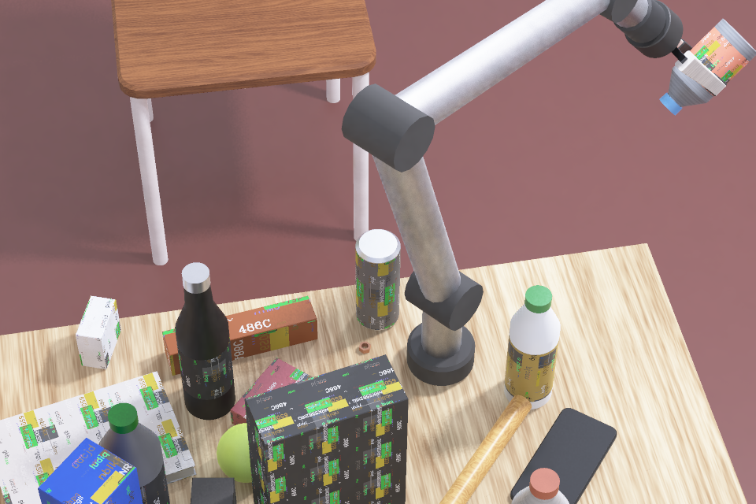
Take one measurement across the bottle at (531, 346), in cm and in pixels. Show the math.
Real size: about 5.5 cm
Opposite edges: (508, 344), (557, 349)
Apparent size = sqrt((557 - 508)^2 + (349 - 344)^2) = 49 px
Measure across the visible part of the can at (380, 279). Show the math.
Real size: about 5.1 cm
Opposite edges: (356, 279), (399, 279)
Apparent size = 399 - 356 = 43 px
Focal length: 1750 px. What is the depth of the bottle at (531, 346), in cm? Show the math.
Depth = focal length * real size / apparent size = 1750 * 5.5 / 49 = 196.4 cm
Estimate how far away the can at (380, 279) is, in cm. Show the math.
Depth = focal length * real size / apparent size = 1750 * 5.1 / 43 = 207.6 cm
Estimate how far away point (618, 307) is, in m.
2.161
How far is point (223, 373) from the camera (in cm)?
199.5
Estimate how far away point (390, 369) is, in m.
1.834
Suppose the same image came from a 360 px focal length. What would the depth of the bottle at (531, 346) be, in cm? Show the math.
Depth = focal length * real size / apparent size = 360 * 5.5 / 49 = 40.4 cm
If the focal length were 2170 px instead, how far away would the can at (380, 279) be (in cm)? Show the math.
Depth = focal length * real size / apparent size = 2170 * 5.1 / 43 = 257.4 cm
